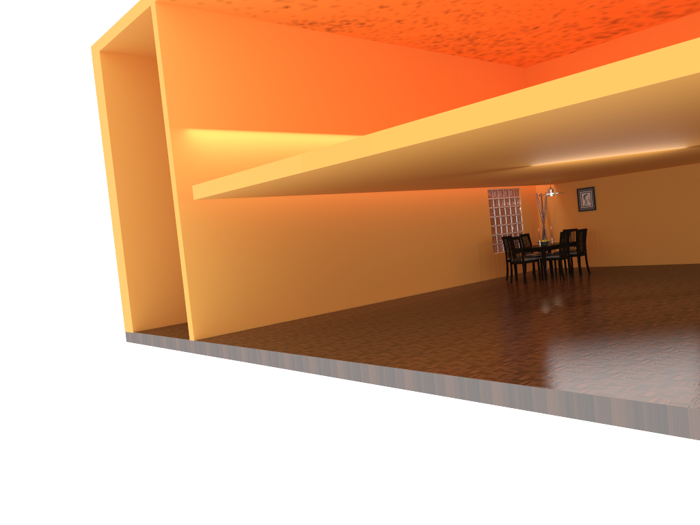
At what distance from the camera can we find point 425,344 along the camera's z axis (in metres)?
5.75

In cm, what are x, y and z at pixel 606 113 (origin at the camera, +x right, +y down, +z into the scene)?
(168, -97, 396)

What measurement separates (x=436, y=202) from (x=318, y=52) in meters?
3.28

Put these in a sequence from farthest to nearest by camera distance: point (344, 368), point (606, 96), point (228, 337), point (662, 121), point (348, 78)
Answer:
point (348, 78) → point (228, 337) → point (344, 368) → point (662, 121) → point (606, 96)

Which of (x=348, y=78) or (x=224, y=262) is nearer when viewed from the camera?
(x=224, y=262)

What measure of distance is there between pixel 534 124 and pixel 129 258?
6.82 meters

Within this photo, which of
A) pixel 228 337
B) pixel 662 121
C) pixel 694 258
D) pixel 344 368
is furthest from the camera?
pixel 694 258

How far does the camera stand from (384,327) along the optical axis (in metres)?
7.01

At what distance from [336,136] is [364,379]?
16.3 feet

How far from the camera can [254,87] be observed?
830 cm

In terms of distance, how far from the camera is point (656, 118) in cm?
445

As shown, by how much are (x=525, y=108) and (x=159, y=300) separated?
7.11 m

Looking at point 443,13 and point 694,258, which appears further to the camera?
point 694,258

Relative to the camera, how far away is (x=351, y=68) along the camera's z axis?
372 inches

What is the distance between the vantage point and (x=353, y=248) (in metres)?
9.35

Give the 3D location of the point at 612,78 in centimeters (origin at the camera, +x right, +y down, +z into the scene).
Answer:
(144, -101, 333)

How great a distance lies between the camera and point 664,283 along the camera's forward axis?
27.4 feet

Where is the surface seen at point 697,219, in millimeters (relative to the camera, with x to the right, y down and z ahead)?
(5973, -746, 10417)

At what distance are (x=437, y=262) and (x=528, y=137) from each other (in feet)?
19.6

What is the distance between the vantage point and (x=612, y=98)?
3465mm

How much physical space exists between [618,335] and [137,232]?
22.7ft

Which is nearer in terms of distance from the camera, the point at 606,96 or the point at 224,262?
the point at 606,96

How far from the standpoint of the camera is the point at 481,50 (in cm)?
1100
